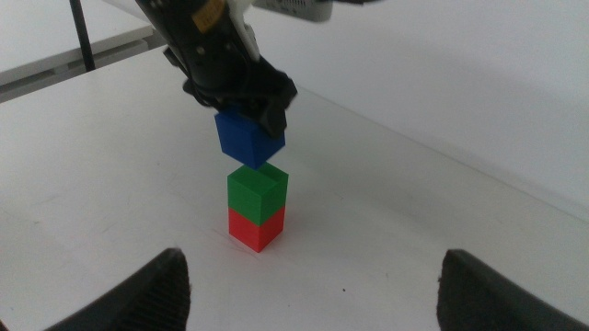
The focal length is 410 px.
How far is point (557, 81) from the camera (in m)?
0.568
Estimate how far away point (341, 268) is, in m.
0.515
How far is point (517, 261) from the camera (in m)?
0.554
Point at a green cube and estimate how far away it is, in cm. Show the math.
Pixel: (256, 187)
Endpoints: (231, 172), (282, 206)
Apparent size = sqrt((282 - 231)^2 + (206 - 172)^2) = 61 px
Real size ≈ 7.4 cm
Distance = focal length * real size / apparent size = 410 * 7.4 / 61 = 49.7 cm
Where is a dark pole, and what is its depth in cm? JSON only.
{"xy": [80, 17], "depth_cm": 80.4}
